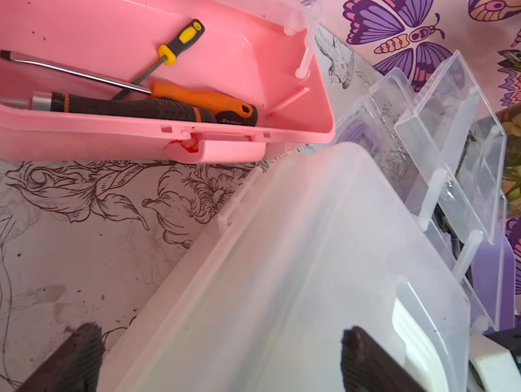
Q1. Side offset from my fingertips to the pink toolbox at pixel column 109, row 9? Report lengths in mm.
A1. Left: 98 mm

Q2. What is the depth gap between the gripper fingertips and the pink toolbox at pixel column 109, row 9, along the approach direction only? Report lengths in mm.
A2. 227 mm

